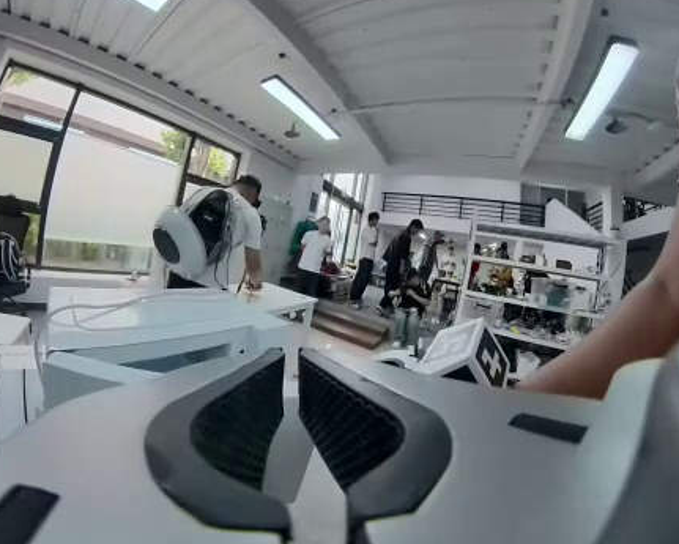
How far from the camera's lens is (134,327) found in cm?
31.3

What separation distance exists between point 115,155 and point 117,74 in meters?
1.011

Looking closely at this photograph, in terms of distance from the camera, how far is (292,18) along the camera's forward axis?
3.820 ft

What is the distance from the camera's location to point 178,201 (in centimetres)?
290.4

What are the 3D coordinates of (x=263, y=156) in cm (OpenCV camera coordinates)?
(-131.5, -205.6, 378.0)

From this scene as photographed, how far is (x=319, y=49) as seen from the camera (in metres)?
1.517

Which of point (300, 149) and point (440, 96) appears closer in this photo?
point (440, 96)

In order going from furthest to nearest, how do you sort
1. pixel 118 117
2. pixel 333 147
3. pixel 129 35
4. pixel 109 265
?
pixel 333 147, pixel 109 265, pixel 118 117, pixel 129 35

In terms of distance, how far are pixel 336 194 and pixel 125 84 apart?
4086 millimetres

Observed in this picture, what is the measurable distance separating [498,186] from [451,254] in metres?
1.923

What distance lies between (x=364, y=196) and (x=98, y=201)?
4.769m

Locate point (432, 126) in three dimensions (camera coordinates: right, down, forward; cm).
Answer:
(123.6, -175.8, 263.4)

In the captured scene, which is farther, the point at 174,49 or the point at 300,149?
the point at 300,149

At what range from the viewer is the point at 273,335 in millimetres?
501

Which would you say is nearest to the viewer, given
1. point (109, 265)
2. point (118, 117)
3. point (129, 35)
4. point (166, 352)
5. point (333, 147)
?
point (166, 352)

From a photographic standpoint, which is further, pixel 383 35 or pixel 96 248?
pixel 96 248

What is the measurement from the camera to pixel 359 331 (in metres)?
3.514

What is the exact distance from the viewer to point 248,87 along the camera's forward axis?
6.881 ft

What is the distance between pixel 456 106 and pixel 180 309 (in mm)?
2961

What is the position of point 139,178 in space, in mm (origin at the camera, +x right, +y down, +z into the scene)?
(-2636, -1180, 2310)

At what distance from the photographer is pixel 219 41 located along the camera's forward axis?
53.00 inches

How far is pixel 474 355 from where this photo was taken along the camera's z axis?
205 millimetres

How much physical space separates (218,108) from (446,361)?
3.782m
